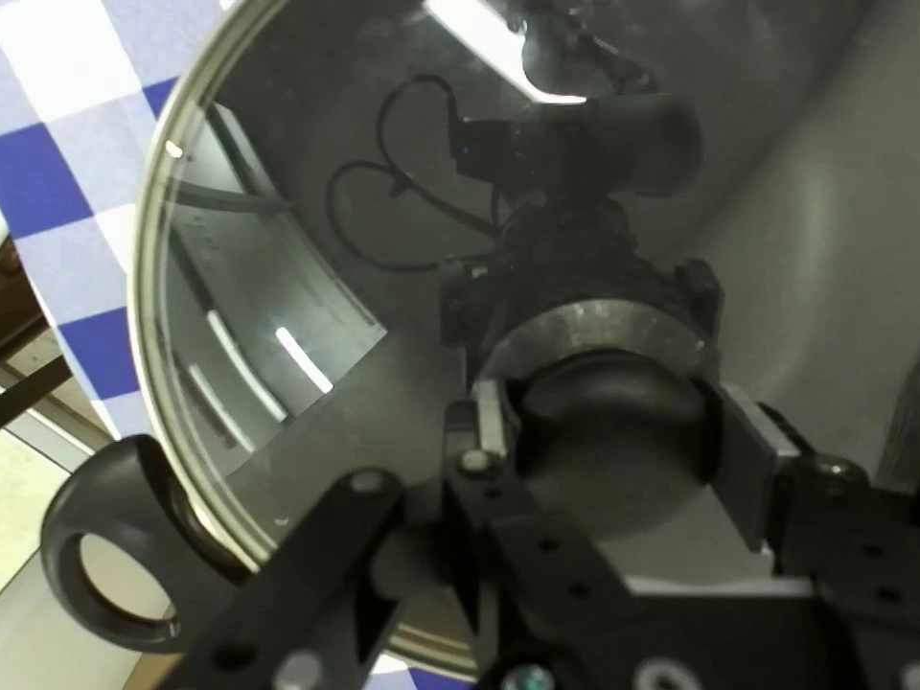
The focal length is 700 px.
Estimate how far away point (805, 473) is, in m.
0.125
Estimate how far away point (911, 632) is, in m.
0.080
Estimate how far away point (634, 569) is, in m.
0.190
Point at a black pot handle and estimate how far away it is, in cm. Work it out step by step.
Location: (116, 501)
Edge pixels: (59, 601), (187, 521)
Size in the image = sqrt((187 - 59)^2 + (601 - 521)^2) = 151 px
True size ≈ 5.0 cm
Depth = focal length * true size / size in the image = 700 * 5.0 / 151 = 23.2 cm
